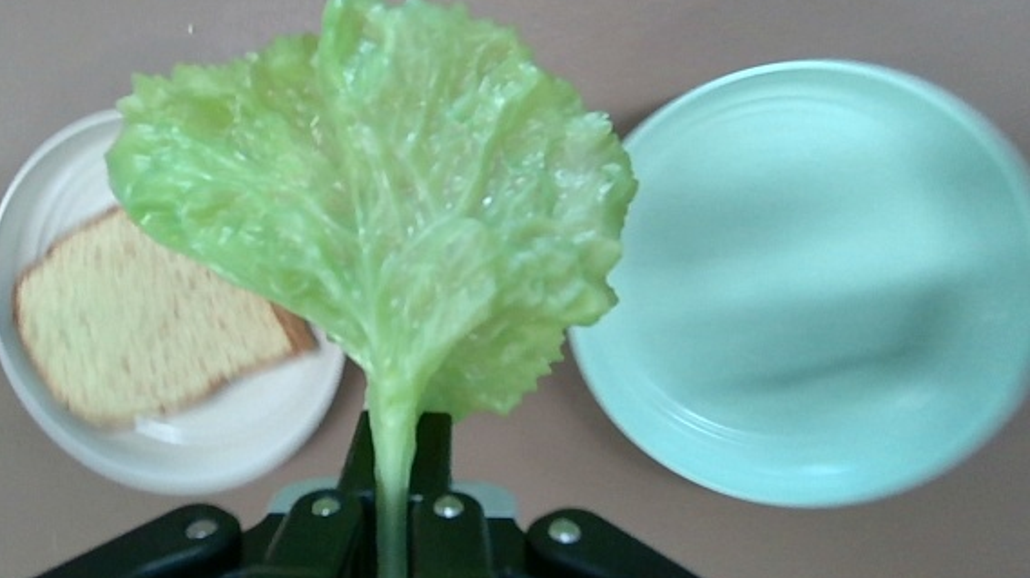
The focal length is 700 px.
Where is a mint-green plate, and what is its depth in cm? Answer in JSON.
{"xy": [815, 341], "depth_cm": 32.3}
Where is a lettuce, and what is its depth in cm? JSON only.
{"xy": [383, 171], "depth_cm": 14.1}
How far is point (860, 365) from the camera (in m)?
0.320
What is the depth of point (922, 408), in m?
0.312
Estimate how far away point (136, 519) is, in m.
0.395
